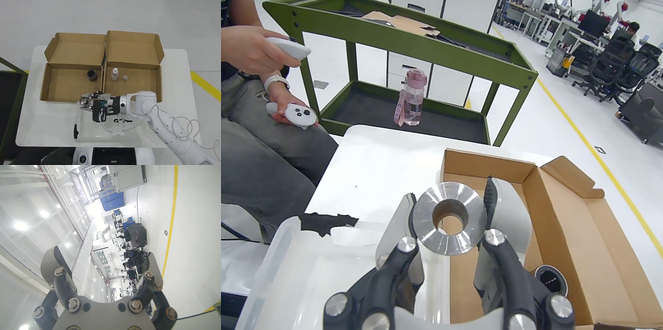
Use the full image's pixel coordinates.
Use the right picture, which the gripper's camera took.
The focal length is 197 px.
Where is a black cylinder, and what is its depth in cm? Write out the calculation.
Location: (549, 280)
Endpoints: (539, 266), (567, 293)
Size in the image = √((567 − 539)² + (293 − 266)²) = 39 px
Actual size ≈ 5.1 cm
Depth = focal length × actual size ÷ size in the image = 197 × 5.1 ÷ 39 = 25.8 cm
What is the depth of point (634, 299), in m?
0.368
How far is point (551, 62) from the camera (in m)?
4.007
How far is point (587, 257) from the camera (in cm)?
34.2
